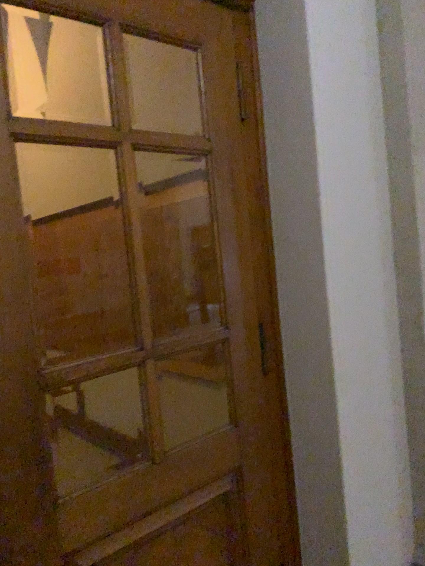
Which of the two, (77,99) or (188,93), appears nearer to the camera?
(188,93)

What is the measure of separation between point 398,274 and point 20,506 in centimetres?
170

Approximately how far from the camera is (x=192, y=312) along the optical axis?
3129 mm

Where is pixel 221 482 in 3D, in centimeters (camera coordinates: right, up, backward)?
(4, -77, -175)

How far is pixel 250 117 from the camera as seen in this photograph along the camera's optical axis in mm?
1890

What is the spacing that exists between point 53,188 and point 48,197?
0.13 m

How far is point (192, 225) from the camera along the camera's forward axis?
3.05 metres

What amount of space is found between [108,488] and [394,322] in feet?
4.52

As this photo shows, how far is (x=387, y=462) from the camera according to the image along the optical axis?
2049mm

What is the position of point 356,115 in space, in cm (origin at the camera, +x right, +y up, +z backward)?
(60, 67, -193)

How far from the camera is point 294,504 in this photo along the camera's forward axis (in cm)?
199

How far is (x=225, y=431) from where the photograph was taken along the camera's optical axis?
178 cm

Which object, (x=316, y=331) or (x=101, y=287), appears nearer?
(x=316, y=331)

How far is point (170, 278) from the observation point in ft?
10.7

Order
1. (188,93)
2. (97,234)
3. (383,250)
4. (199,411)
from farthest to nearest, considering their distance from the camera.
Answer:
(97,234), (199,411), (188,93), (383,250)

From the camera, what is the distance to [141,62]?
3.31 metres

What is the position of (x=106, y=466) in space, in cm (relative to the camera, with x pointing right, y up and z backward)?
(-88, -159, -394)

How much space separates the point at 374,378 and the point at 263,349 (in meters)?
0.50

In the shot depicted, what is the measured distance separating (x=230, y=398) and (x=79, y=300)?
2950 millimetres

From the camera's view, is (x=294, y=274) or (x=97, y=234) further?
(x=97, y=234)

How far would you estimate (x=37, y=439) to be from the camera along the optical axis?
50.9 inches

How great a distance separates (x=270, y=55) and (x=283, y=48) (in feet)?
0.23

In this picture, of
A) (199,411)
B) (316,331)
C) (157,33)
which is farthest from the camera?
(199,411)
